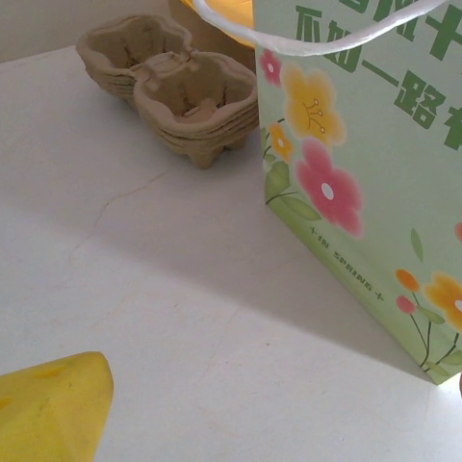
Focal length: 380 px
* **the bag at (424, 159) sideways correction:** right by 64 millimeters
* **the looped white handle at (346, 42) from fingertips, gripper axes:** right by 23 millimeters, then up by 74 millimeters, then forward by 88 millimeters
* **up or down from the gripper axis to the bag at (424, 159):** up
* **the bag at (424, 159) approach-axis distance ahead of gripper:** 99 millimeters
